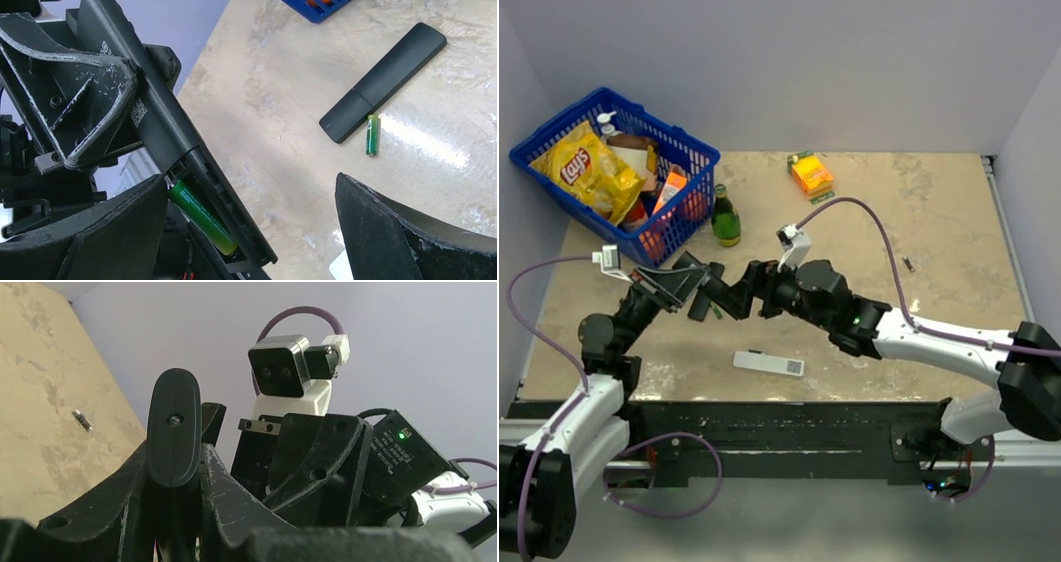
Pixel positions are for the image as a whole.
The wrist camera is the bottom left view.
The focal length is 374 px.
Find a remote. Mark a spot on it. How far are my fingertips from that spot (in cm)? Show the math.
Where the fingertips would meet: at (178, 450), depth ≈ 14.8 cm
Remote: at (174, 429), depth ≈ 10.1 cm
Forward = object depth − fingertip depth = 10.1 − 14.8 = -4.7 cm
Right of the fingertips ≈ 0.1 cm
Down from the fingertips ≈ -1.3 cm
Total distance = √(forward² + right² + down²) = √((-4.7)² + 0.1² + (-1.3)²) = 4.9 cm
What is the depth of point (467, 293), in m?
0.752
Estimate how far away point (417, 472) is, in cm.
26.9
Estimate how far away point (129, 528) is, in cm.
8.3
